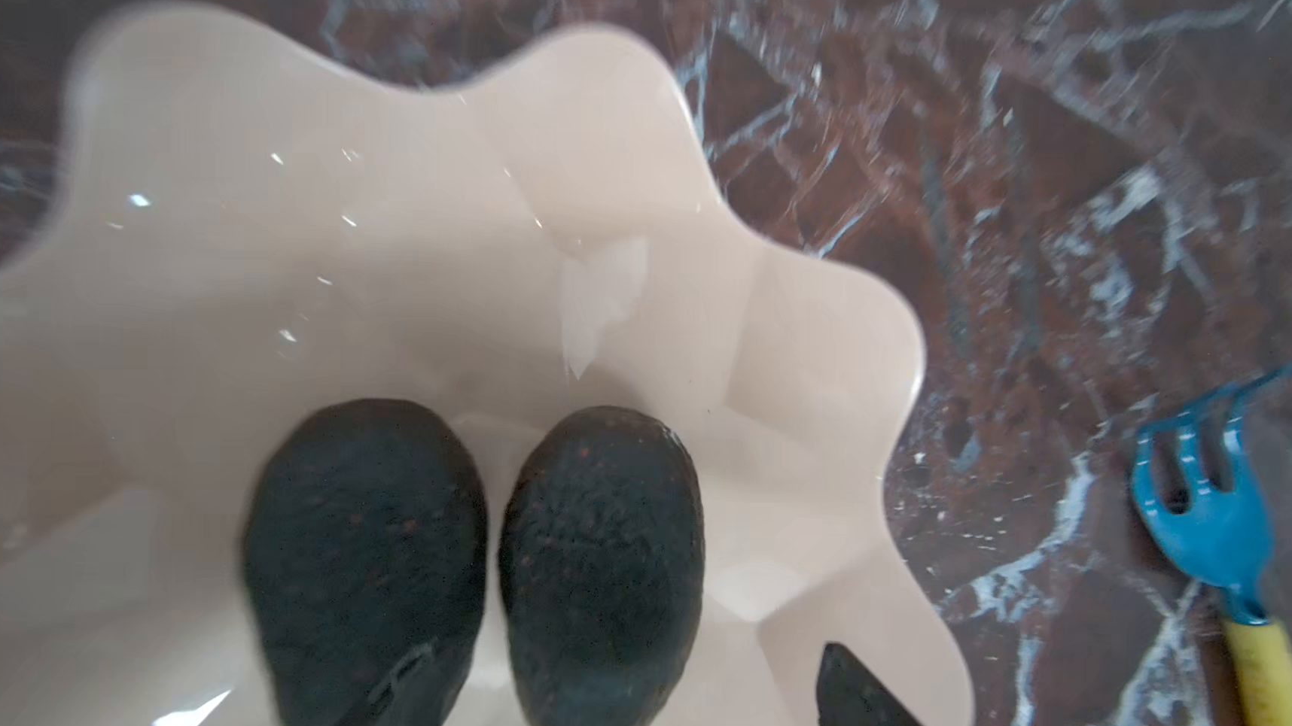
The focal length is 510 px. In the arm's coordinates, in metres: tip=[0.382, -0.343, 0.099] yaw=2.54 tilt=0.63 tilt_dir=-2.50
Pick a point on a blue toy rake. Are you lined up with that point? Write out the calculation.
Blue toy rake: at (1198, 499)
Spot straight below the gripper: (597, 634)
Error right in the image: about 0.301 m
Error up in the image: about 0.019 m
Image right, in the arm's axes = (cos(yaw), sin(yaw)) = (cos(2.54), sin(2.54)) = (-0.824, 0.566)
Image up, in the arm's axes = (-sin(yaw), cos(yaw)) = (-0.566, -0.824)
Move = error right * image right + error up * image up = 0.301 * (-0.824, 0.566) + 0.019 * (-0.566, -0.824) = (-0.259, 0.155) m
Target = tip + move = (0.382, -0.343) + (-0.259, 0.155) = (0.123, -0.188) m
Distance to move = sqrt((-0.259)^2 + 0.155^2) = 0.302 m
Lined up (within 0.02 m)? 0.302 >= 0.02, so no
